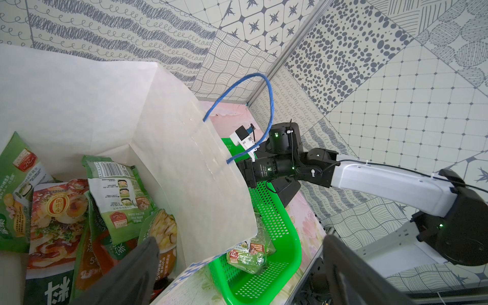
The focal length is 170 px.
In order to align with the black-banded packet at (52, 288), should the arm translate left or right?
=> Left
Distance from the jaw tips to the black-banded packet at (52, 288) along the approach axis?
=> About 58 millimeters
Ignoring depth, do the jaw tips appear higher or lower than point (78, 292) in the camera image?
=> Higher
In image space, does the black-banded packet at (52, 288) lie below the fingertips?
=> Yes
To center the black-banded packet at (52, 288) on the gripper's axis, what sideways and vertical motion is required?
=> Left by 241 millimeters, down by 161 millimeters
